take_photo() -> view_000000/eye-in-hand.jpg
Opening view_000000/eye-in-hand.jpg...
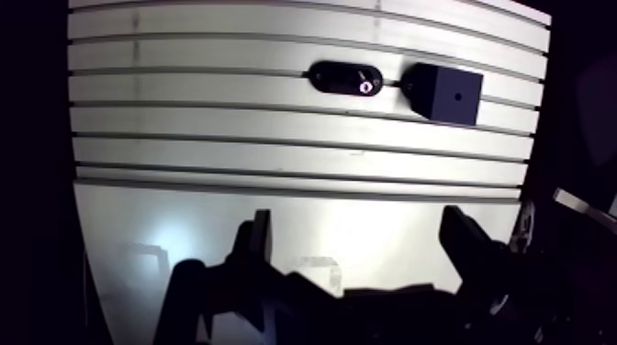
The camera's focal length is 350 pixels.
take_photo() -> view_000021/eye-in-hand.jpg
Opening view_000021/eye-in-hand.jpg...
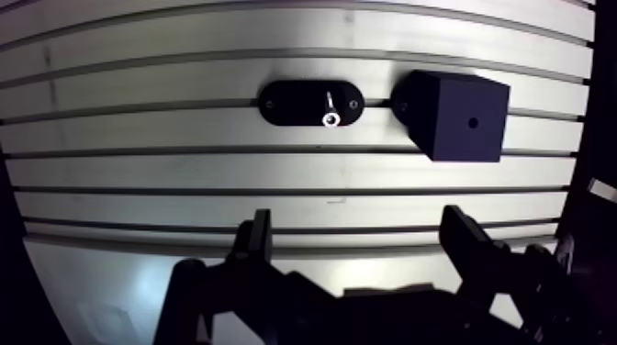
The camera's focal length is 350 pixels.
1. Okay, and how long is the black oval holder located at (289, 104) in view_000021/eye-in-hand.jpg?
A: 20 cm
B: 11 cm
B
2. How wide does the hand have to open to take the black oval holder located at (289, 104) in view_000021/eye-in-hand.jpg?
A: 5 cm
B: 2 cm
A
